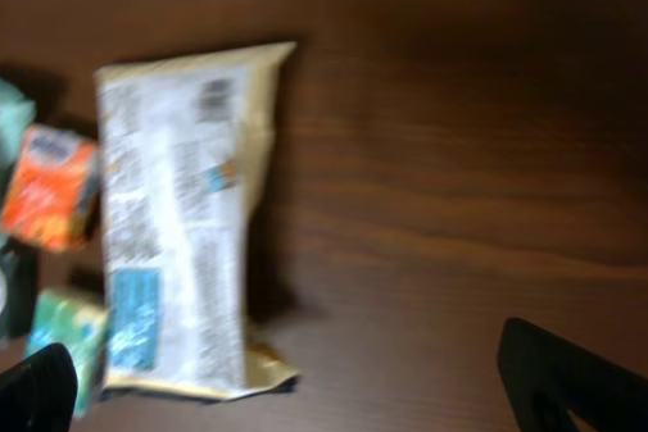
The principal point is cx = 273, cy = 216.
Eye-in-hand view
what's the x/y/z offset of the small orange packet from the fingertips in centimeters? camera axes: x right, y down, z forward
(-13.9, -5.9, 17.0)
